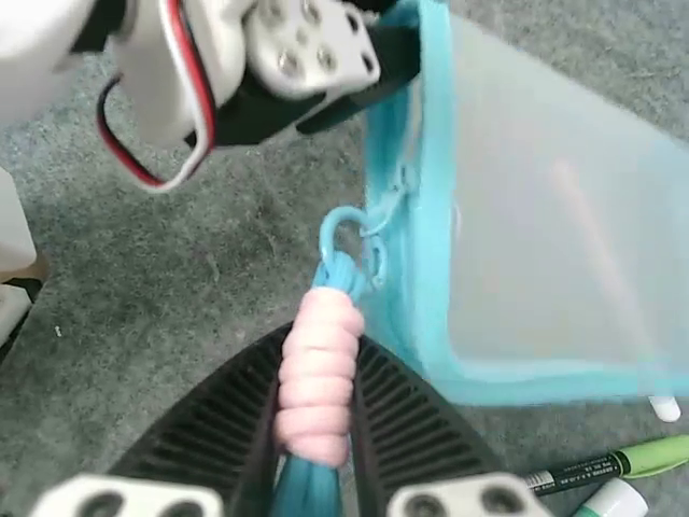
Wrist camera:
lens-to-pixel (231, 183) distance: 23 cm.
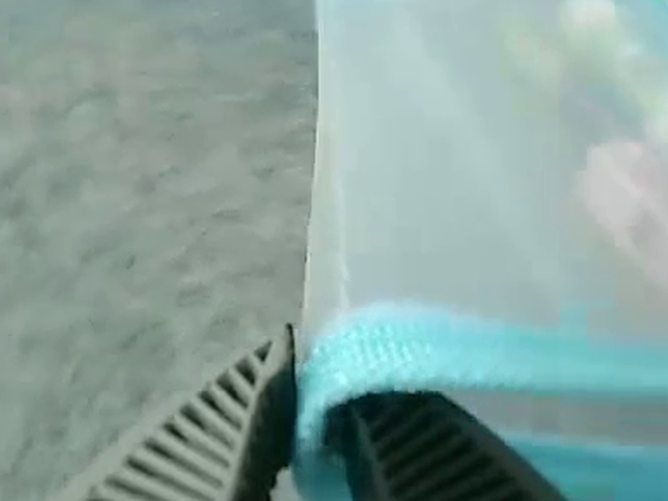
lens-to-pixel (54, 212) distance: 24 cm.
